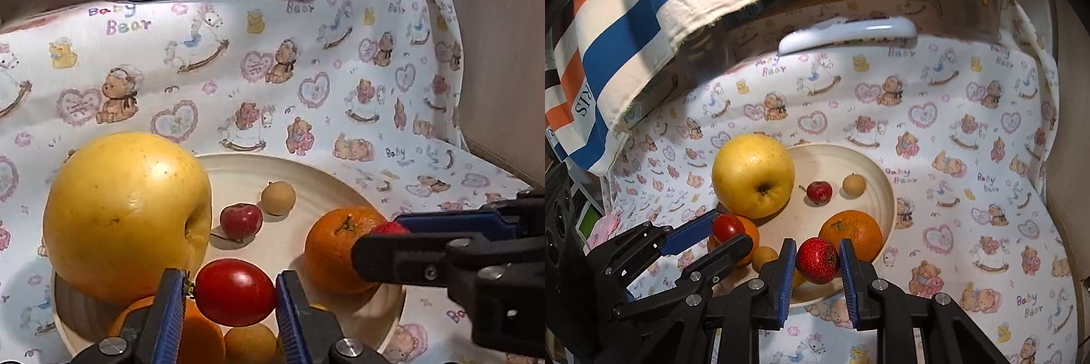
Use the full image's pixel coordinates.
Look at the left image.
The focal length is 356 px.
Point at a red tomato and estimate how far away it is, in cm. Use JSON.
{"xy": [235, 292], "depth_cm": 11.0}
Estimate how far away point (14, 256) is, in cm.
21.7
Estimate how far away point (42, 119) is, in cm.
19.5
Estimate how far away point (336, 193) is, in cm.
23.8
